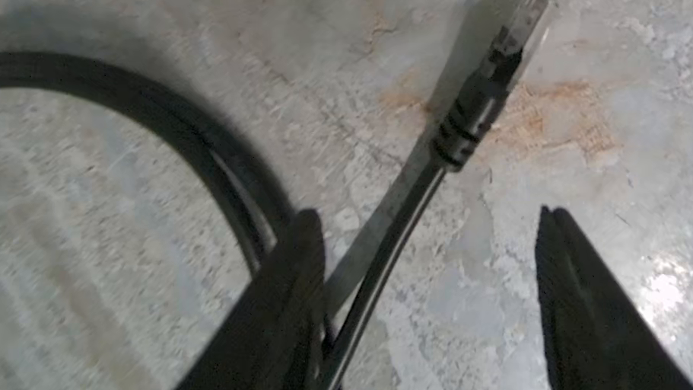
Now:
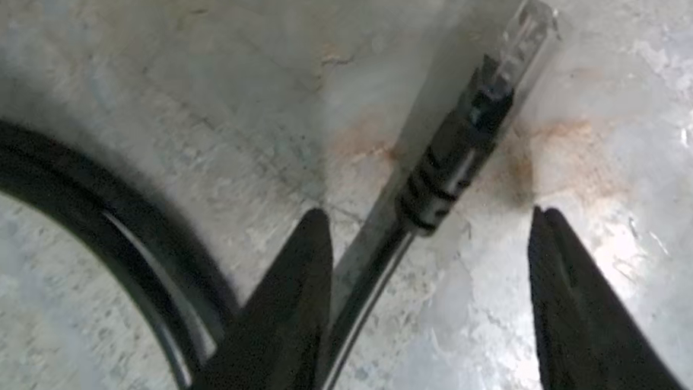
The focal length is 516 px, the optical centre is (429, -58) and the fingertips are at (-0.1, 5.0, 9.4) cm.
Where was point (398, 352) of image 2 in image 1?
[432, 278]
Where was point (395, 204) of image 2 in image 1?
[429, 148]
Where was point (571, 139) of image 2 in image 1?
[574, 99]
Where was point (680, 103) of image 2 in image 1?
[666, 71]
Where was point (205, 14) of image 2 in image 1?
out of view
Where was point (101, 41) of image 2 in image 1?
[206, 11]
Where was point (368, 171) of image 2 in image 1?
[408, 121]
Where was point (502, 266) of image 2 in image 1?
[518, 207]
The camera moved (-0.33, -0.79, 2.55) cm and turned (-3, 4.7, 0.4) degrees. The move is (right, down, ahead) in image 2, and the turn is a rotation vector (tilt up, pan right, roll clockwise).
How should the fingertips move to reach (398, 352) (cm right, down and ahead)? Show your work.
Match in image 1: (432, 278)
Lens distortion: small
With the camera's turn undone = (432, 278) rotated by (3, -4.7, -0.4) degrees = (392, 242)
Parallax in y = 242 - 352 = -110 px
Pixels from centre = 242 - (-58) = 300 px
Depth = (focal length × move down - pixels from centre × move ahead) / parallax = (516 × (-0.79) - 300 × 2.55) / (-110) = (-407.64 - 765) / (-110) = -1172.64 / (-110) = 10.7 cm
Right of the camera ≈ -0.6 cm
Down from the camera ≈ 8.0 cm
From the fingertips = (right, down, depth) - fingertips = (-0.6, 8.0, 10.7) - (-0.1, 5.0, 9.4) = (-0.5, 3.0, 1.3) cm
Between the fingers? no
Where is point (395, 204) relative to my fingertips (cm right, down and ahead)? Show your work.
Match in image 1: (429, 148)
Lens distortion: small
With the camera's turn undone = (429, 148) rotated by (3, -4.7, -0.4) degrees = (388, 118)
Parallax in y = 118 - 204 = -86 px
Pixels from centre = 118 - (-58) = 176 px
Depth = (focal length × move down - pixels from centre × move ahead) / parallax = (516 × (-0.79) - 176 × 2.55) / (-86) = (-407.64 - 448.8) / (-86) = -856.44 / (-86) = 10.0 cm
Right of the camera ≈ -0.7 cm
Down from the camera ≈ 4.8 cm
From the fingertips = (right, down, depth) - fingertips = (-0.7, 4.8, 10.0) - (-0.1, 5.0, 9.4) = (-0.6, -0.2, 0.6) cm
Between the fingers? maybe
